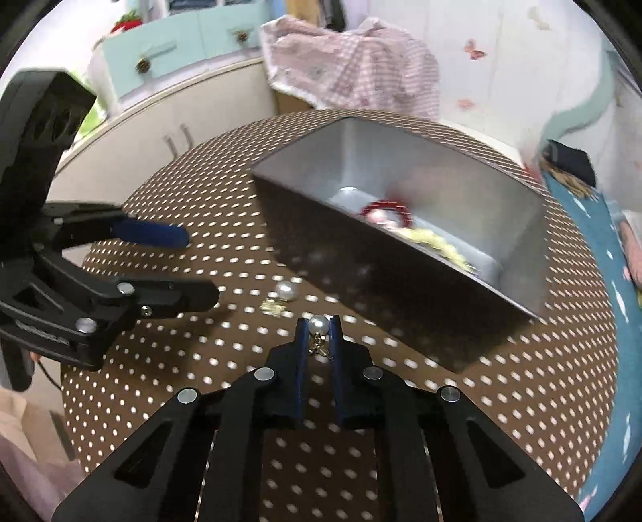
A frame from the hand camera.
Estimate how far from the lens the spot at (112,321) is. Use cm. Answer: about 6.9 cm
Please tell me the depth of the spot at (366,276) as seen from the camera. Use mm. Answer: about 107 mm
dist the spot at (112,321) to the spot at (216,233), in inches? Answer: about 5.0 in
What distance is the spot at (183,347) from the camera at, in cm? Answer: about 13.1 cm
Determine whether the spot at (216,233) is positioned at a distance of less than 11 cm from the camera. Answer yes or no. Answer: no
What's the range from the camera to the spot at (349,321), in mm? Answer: about 137 mm
